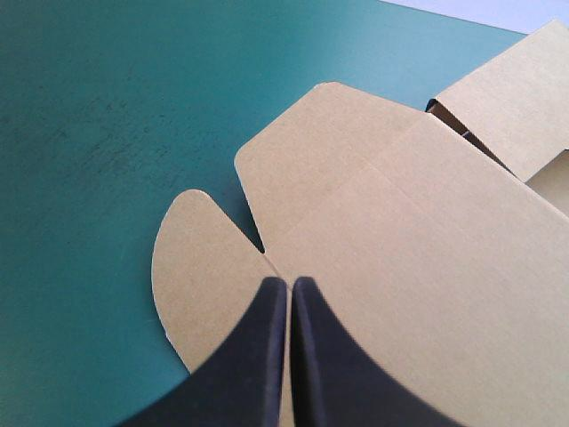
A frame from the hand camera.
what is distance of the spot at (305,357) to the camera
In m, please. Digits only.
0.082
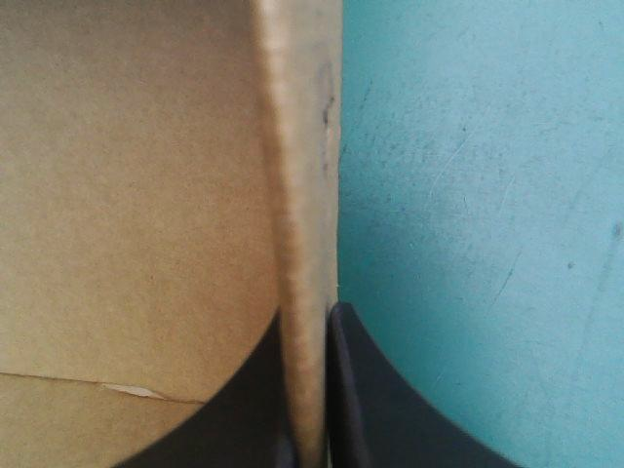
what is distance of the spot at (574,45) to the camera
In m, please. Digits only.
0.342
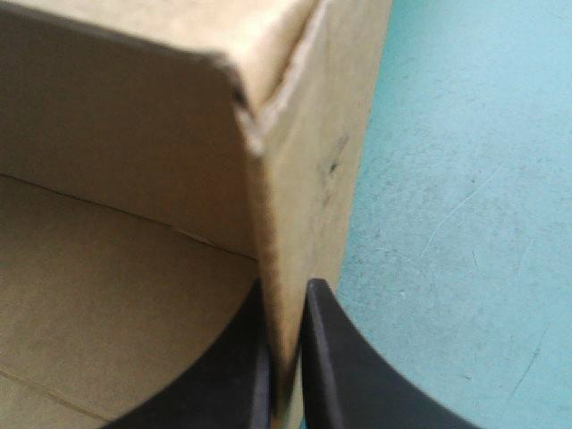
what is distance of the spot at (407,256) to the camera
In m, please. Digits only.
0.253
